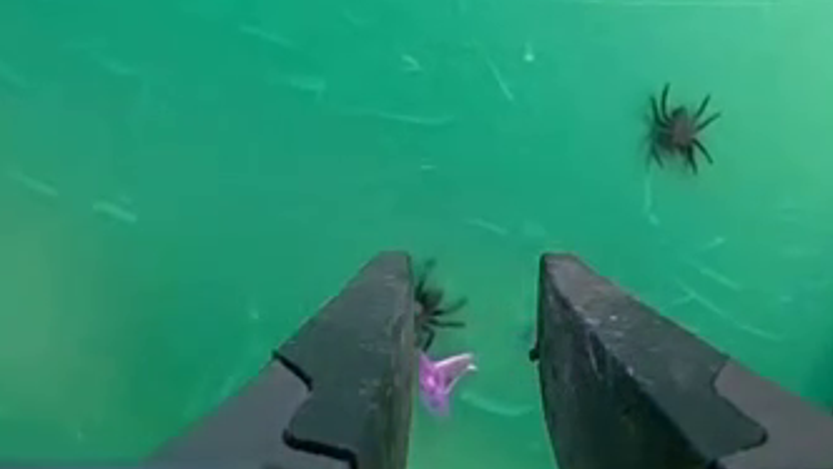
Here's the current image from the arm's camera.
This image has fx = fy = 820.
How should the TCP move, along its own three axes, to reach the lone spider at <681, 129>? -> right by 9.3 centimetres; down by 4.5 centimetres; forward by 20.8 centimetres
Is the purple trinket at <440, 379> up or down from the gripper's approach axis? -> down
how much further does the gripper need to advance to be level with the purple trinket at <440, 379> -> 14.1 centimetres
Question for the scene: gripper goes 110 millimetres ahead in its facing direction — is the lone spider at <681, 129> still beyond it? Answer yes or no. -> yes
